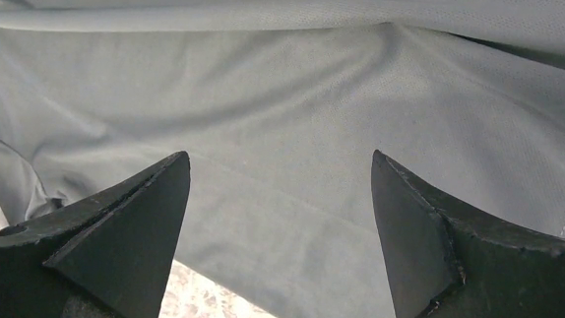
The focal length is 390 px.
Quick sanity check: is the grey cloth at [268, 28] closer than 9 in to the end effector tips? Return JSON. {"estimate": true}
